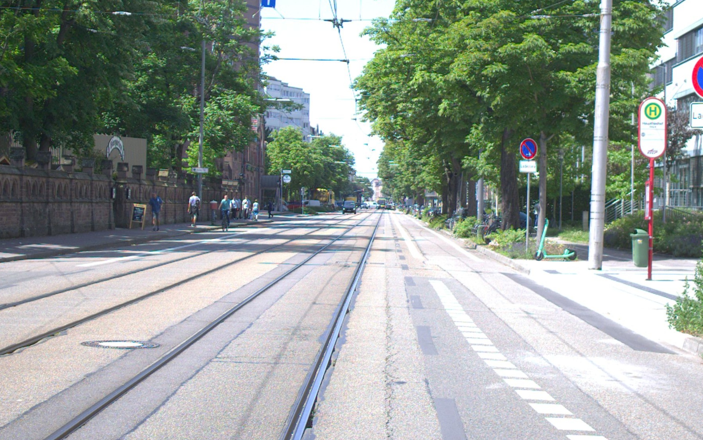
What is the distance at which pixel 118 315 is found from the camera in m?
17.7

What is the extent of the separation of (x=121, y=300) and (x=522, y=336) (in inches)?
259

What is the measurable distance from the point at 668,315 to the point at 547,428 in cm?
995

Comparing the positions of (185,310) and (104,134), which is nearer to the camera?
(185,310)

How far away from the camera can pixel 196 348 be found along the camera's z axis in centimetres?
1430

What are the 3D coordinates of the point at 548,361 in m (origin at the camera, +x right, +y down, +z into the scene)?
(2.00, 1.42, 13.96)

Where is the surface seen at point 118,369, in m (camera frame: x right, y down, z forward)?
(-2.08, 1.32, 12.23)

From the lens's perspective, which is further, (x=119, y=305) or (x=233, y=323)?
(x=119, y=305)

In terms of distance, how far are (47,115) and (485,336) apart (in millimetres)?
42655

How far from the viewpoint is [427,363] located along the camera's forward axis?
13.2 meters

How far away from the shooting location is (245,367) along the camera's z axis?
1265 centimetres

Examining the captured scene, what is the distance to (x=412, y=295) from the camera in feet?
75.9

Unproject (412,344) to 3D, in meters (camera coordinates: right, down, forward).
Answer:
(0.66, 1.32, 14.74)

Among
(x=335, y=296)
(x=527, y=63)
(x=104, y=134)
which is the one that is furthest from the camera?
(x=104, y=134)

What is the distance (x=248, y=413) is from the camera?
9866mm

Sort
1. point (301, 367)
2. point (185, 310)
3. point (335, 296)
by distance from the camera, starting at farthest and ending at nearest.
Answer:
point (335, 296) → point (185, 310) → point (301, 367)

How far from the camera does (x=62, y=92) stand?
164 ft

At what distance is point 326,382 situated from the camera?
38.9 feet

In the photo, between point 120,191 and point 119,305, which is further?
point 120,191

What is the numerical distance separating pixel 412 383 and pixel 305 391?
107 cm

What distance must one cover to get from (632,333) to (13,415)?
34.3ft

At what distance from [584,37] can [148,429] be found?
113 ft

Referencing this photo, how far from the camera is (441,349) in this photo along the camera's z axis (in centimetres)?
1451
